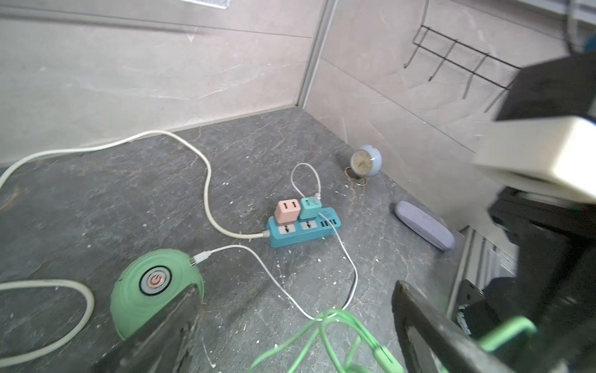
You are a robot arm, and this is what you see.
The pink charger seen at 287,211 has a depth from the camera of 15.0 in.
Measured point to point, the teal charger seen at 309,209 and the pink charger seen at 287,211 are 1.9 in apart.
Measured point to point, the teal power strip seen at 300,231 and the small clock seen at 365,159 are 11.9 in apart.
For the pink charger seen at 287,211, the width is 1.9 in.
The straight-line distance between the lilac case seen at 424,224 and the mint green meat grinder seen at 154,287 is 22.6 in.
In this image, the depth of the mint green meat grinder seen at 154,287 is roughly 8.6 in.
